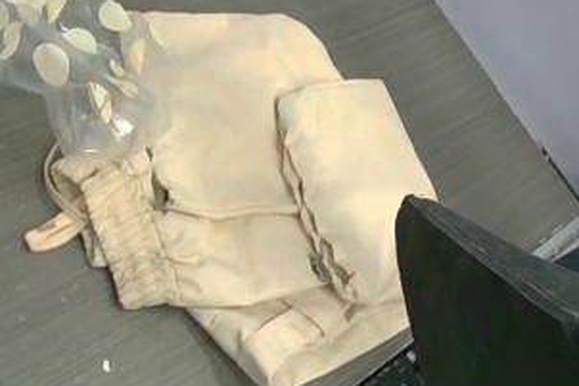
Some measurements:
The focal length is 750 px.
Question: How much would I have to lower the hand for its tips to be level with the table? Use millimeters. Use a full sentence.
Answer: To bring its tips level with the table, the hand must descend 415 mm.

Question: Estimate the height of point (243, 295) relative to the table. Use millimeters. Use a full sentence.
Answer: Measured up from the table, point (243, 295) is at 36 mm.

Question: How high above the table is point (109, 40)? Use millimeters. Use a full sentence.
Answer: Relative to the table, the height of point (109, 40) is 81 mm.

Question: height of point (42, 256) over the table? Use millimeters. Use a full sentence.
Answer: Point (42, 256) is 0 mm above the table.

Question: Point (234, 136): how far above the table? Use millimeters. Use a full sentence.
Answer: Measured up from the table, point (234, 136) is at 30 mm.

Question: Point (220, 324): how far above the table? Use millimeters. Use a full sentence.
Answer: Measured up from the table, point (220, 324) is at 24 mm.

